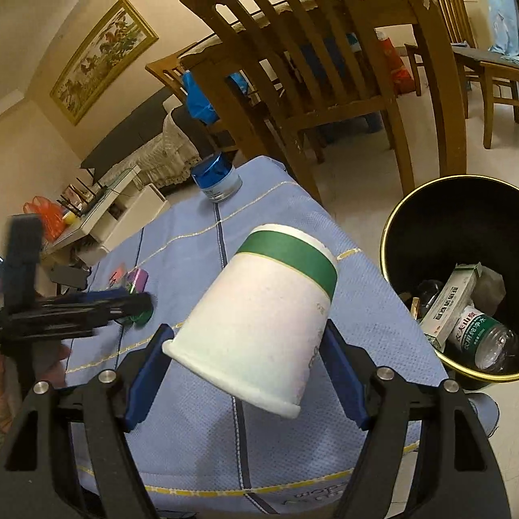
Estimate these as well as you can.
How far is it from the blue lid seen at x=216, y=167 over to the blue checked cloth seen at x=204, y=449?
They're about 34.4 centimeters apart.
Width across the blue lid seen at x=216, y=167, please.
5.9 centimeters, roughly.
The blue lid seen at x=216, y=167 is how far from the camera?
34.7 centimeters.
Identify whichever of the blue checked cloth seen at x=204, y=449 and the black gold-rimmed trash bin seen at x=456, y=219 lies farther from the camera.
The black gold-rimmed trash bin lies farther out.
